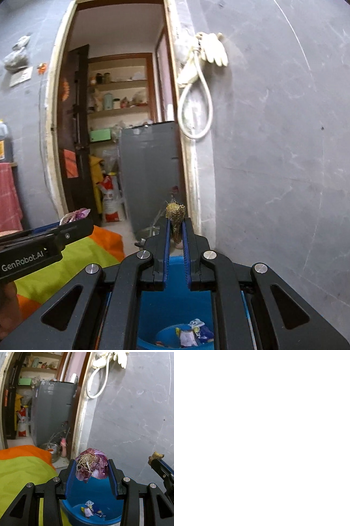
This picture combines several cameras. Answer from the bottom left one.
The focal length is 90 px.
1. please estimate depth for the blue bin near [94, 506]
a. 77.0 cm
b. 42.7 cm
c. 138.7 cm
b. 42.7 cm
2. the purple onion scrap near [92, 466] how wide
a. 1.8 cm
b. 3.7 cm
b. 3.7 cm
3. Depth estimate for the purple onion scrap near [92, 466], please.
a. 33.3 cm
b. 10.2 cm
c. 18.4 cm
b. 10.2 cm
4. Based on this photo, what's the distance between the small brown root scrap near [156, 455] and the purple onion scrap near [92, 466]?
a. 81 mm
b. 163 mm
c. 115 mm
c. 115 mm
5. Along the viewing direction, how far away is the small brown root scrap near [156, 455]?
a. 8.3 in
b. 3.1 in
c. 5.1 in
c. 5.1 in
